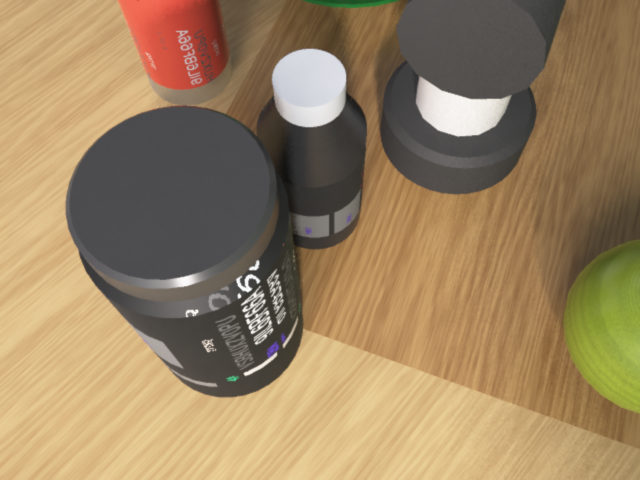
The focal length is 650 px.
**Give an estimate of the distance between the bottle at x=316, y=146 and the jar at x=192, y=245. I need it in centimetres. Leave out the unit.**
9.6

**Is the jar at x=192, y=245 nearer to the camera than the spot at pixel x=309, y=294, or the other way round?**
jar at x=192, y=245

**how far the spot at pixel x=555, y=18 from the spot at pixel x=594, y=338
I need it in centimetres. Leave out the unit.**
13.3

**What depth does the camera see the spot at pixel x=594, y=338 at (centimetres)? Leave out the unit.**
27.4

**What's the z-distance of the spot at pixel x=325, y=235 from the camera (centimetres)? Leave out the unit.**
33.7

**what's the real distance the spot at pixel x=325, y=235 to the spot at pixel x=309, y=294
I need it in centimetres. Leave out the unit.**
3.2

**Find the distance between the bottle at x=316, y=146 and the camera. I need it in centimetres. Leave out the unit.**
27.5

